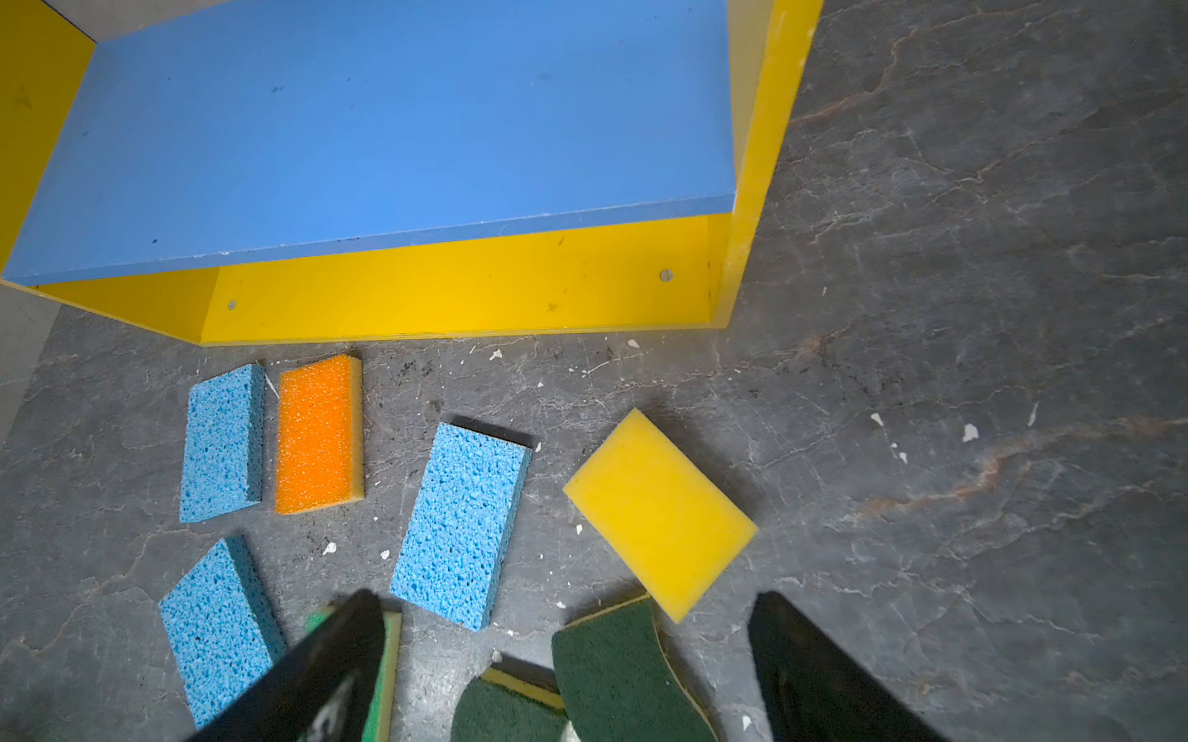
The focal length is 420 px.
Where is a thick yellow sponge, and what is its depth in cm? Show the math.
Pixel: (653, 506)
Opposite edges: (618, 553), (699, 471)
Apparent size = √((699 − 618)² + (553 − 471)²) = 115 px
Actual size ≈ 6.8 cm
Distance = focal length × actual size / apparent size = 420 × 6.8 / 115 = 24.8 cm
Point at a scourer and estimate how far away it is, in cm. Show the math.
Pixel: (224, 415)
Opposite edges: (220, 514), (224, 374)
Apparent size = √((224 − 220)² + (514 − 374)²) = 140 px
Actual size ≈ 12.1 cm
Distance = focal length × actual size / apparent size = 420 × 12.1 / 140 = 36.3 cm
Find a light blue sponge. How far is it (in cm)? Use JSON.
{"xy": [464, 511], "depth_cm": 30.1}
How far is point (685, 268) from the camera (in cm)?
30.5
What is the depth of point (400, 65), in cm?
24.0
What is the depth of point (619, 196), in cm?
18.1
